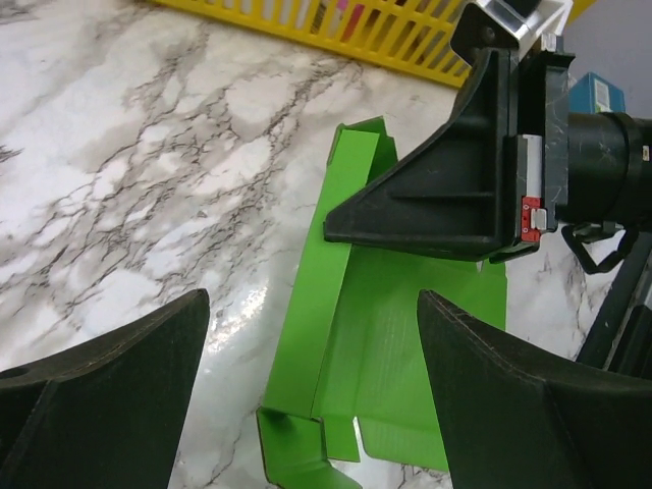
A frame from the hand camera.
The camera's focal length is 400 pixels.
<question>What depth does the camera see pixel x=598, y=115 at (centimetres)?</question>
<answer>About 19 cm</answer>
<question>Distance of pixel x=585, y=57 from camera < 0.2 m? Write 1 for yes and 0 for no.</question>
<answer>0</answer>
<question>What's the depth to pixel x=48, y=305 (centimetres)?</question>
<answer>About 22 cm</answer>
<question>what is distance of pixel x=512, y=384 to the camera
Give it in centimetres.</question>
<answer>About 7 cm</answer>
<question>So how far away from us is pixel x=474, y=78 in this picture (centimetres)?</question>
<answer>About 19 cm</answer>
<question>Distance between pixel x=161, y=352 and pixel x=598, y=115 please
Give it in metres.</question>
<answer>About 0.22 m</answer>
